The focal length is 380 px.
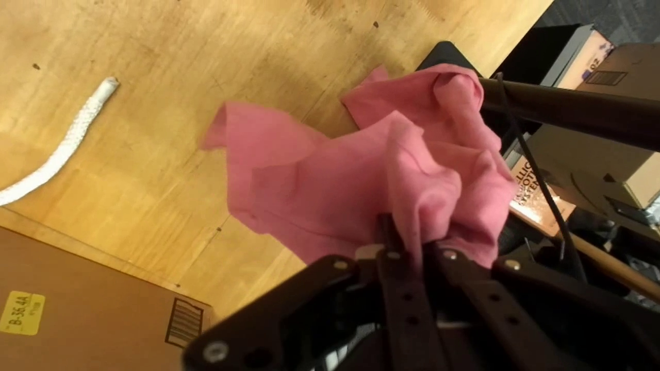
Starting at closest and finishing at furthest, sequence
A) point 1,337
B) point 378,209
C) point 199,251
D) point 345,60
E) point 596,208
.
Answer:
point 378,209 → point 1,337 → point 345,60 → point 199,251 → point 596,208

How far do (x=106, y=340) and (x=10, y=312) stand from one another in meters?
0.076

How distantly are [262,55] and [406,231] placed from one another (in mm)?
310

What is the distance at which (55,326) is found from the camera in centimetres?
31.7

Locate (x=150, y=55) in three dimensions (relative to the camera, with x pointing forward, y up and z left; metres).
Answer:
(0.365, 0.128, 0.174)

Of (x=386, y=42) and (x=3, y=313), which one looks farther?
(x=386, y=42)

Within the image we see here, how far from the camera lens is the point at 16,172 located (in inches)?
14.60

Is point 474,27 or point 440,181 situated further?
point 474,27

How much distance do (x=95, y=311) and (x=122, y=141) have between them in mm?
166

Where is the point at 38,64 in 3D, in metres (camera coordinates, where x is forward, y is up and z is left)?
(0.346, 0.113, 0.268)

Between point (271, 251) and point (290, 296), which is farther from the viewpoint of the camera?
point (271, 251)

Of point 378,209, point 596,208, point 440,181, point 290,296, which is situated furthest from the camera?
point 596,208

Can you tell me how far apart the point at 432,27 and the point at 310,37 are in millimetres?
138

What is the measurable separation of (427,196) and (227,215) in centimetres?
33.8

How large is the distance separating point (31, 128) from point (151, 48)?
137mm

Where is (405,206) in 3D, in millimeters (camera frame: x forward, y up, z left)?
(139, -7, -27)

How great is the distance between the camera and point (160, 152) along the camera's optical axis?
39.6 centimetres

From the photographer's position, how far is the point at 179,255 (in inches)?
17.28

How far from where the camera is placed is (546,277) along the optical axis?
0.371ft

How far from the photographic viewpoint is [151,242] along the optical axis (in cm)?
42.6

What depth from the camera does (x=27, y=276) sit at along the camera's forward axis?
1.131ft

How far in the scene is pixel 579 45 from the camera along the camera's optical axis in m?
0.867

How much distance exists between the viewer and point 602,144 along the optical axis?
74.2cm
